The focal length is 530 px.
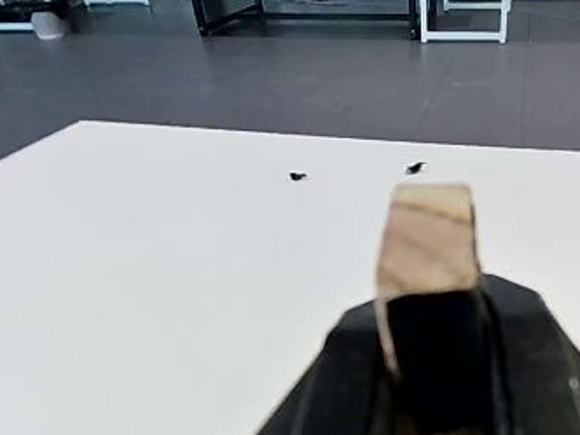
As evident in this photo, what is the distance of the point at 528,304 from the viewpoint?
0.070 metres

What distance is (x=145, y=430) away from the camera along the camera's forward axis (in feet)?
0.746

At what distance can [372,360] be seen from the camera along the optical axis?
67 mm

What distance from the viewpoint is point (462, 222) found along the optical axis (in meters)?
0.073

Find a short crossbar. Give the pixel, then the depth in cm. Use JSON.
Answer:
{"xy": [427, 254], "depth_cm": 6.8}

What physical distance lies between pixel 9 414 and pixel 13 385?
0.062 ft

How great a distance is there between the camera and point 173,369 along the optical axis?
255mm

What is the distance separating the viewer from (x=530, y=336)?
6.4cm

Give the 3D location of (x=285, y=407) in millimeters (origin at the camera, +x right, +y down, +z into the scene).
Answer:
(-1, 24, 66)

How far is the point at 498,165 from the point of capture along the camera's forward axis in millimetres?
382

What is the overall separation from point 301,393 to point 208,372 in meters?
0.194

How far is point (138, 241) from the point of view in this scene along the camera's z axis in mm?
359

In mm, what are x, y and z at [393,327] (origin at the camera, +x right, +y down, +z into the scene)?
(13, 14, 65)
